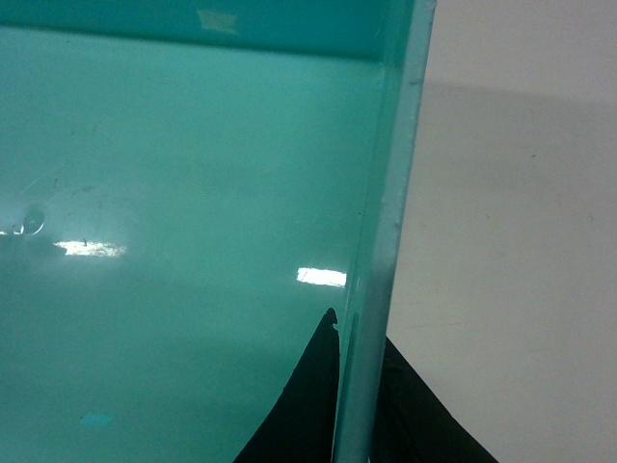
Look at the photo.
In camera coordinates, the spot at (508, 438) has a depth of 6.1 in.
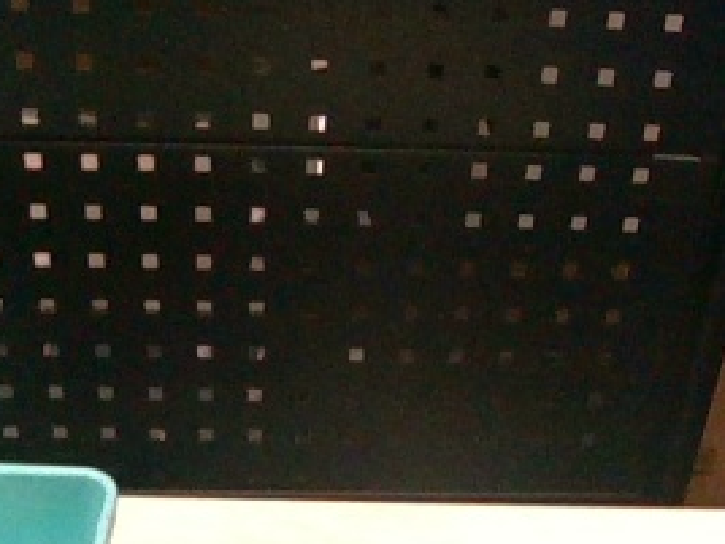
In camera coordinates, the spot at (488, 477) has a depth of 34.6 in.
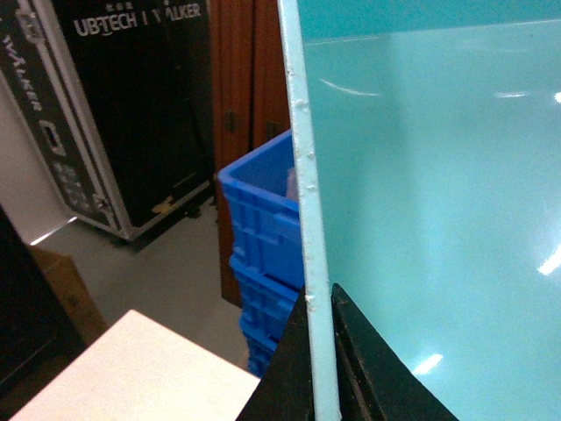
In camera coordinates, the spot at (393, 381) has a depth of 2.7 in.
